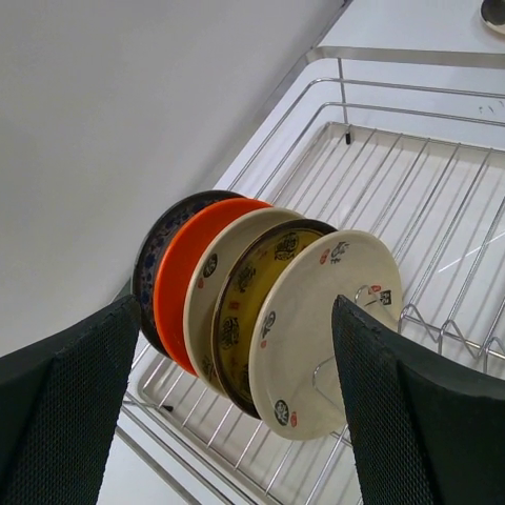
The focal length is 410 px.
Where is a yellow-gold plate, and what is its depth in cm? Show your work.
Pixel: (264, 260)
Edges: (224, 391), (294, 220)
Size in pixels = sqrt((294 - 224)**2 + (391 - 220)**2) = 185 px
Actual size ~ 12.6 cm
Distance from the camera = focal length * actual size / size in pixels = 410 * 12.6 / 185 = 27.9 cm
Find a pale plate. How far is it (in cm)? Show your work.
Pixel: (348, 263)
Edges: (269, 427), (373, 235)
Size in pixels = sqrt((373 - 269)**2 + (427 - 235)**2) = 218 px
Actual size ~ 14.7 cm
Distance from the camera = focal length * actual size / size in pixels = 410 * 14.7 / 218 = 27.6 cm
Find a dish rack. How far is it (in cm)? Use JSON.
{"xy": [465, 178], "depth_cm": 41.4}
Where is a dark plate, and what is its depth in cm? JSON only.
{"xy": [161, 234], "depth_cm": 31.0}
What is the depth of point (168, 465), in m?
0.38
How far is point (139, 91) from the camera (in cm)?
45.8
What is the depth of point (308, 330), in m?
0.28
